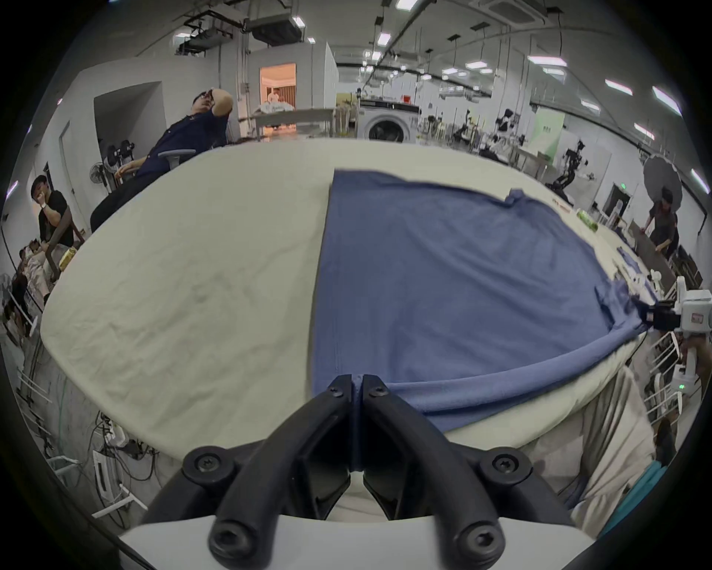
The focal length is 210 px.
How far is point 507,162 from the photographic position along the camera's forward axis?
11.318ft

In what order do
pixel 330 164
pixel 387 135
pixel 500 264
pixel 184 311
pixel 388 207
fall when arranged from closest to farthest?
1. pixel 184 311
2. pixel 500 264
3. pixel 388 207
4. pixel 330 164
5. pixel 387 135

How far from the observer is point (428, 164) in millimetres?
573

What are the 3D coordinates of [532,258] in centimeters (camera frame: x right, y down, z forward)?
(29.8, -4.5, 27.2)

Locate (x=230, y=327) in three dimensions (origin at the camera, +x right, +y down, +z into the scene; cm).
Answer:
(-11.2, 3.7, 16.4)

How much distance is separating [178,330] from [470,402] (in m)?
0.252

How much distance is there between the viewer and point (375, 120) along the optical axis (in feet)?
5.256

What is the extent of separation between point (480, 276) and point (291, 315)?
0.716 feet

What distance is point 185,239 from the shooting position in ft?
0.815

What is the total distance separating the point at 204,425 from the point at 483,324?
0.857 feet

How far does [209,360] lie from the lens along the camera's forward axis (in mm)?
139

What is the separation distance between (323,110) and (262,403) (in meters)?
2.194

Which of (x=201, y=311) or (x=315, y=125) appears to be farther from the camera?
(x=315, y=125)

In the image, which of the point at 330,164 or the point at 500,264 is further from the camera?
the point at 330,164

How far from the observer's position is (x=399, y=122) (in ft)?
5.278

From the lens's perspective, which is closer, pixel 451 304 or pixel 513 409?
pixel 513 409

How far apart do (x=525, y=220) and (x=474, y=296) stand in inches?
13.79

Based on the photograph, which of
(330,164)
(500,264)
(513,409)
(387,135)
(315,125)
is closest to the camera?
(513,409)

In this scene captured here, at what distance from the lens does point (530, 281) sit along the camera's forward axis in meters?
0.232

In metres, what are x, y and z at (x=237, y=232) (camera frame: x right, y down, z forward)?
(-0.168, -0.075, 0.261)

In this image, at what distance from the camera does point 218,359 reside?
5.58 inches

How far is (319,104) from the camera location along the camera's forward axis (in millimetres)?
4673

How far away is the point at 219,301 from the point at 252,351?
69 mm
